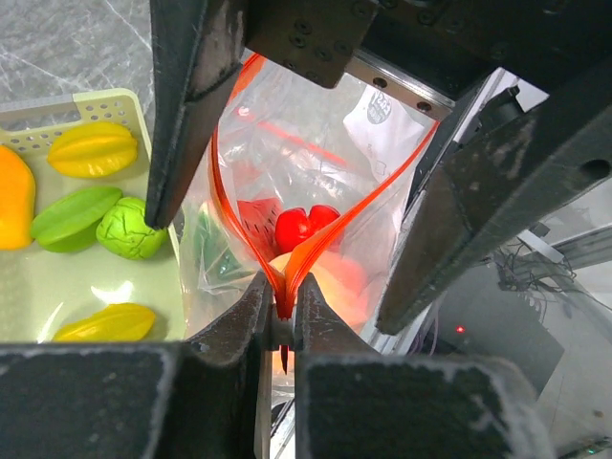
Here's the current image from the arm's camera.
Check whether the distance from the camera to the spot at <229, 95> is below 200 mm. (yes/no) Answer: Yes.
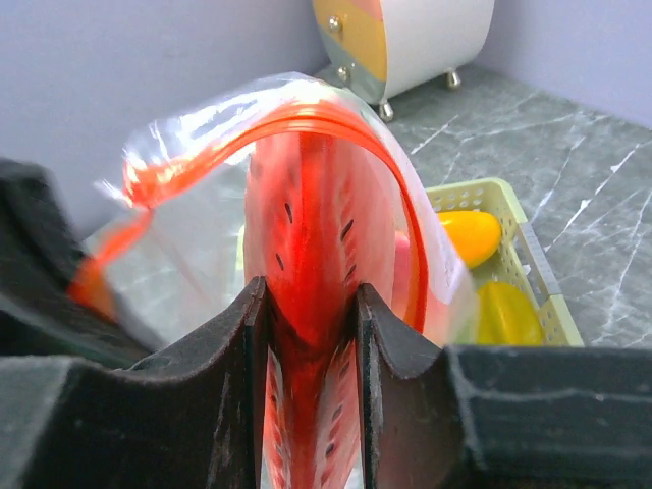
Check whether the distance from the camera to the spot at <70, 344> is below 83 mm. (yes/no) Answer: No.
